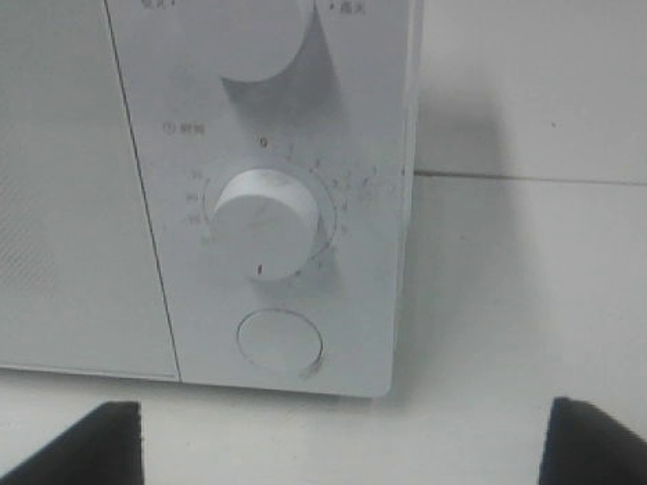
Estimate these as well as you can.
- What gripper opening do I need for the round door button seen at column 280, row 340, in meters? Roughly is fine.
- About 0.04 m.
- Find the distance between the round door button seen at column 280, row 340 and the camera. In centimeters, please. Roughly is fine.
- About 29 cm.
